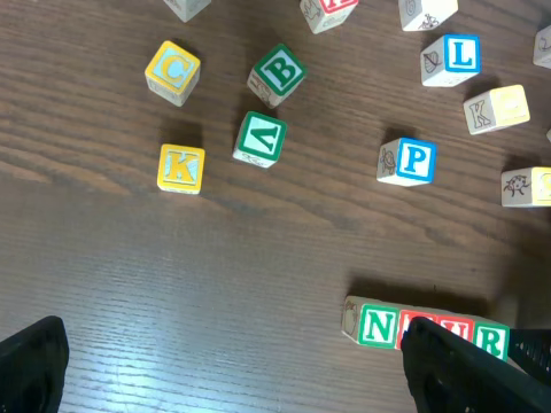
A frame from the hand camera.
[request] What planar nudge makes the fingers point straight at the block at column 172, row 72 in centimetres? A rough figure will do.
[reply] 4 centimetres left; 4 centimetres up.
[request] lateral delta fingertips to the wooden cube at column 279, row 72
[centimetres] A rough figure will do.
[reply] 3 centimetres right.
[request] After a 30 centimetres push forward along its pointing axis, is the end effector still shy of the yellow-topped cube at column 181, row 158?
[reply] No.
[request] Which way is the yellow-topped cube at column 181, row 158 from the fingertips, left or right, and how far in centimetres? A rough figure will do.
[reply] 3 centimetres left.
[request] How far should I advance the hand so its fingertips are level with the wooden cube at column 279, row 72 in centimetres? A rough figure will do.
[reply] Approx. 21 centimetres.
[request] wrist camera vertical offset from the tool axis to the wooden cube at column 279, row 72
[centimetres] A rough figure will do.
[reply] 4 centimetres up.
